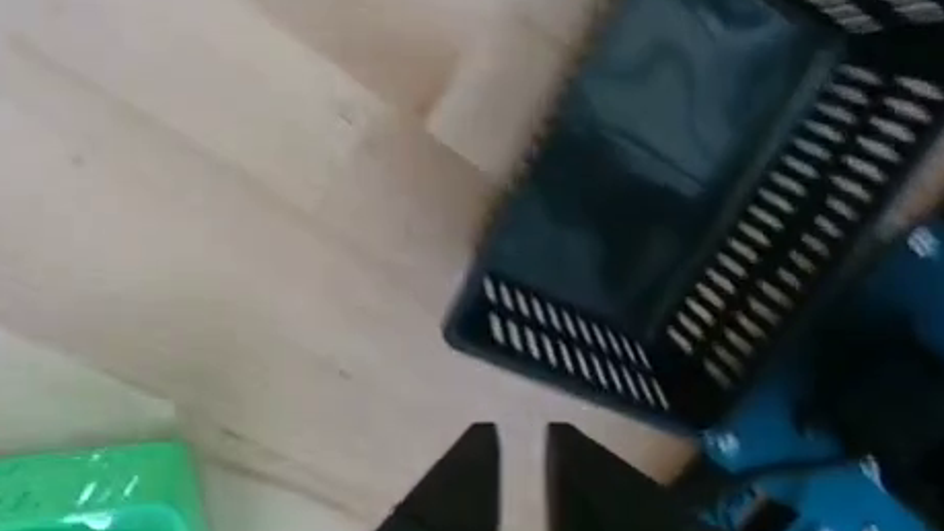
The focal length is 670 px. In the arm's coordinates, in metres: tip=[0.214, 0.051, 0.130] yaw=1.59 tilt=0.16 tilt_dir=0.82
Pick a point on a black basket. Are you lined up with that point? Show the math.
Black basket: at (766, 91)
Where the gripper would land: (450, 210)
Gap right in the image ≈ 0.112 m
Gap up in the image ≈ 0.037 m
Image right, in the arm's axes = (cos(yaw), sin(yaw)) = (cos(1.59), sin(1.59)) = (-0.019, 1.000)
Image up, in the arm's axes = (-sin(yaw), cos(yaw)) = (-1.000, -0.019)
Move = gap right × image right + gap up × image up = 0.112 × (-0.019, 1.000) + 0.037 × (-1.000, -0.019) = (-0.039, 0.111) m
New position = tip + move = (0.214, 0.051) + (-0.039, 0.111) = (0.175, 0.162) m
Distance to move = √((-0.039)² + 0.111²) = 0.118 m
Lined up (within 0.02 m)? 0.118 ≥ 0.02, so no
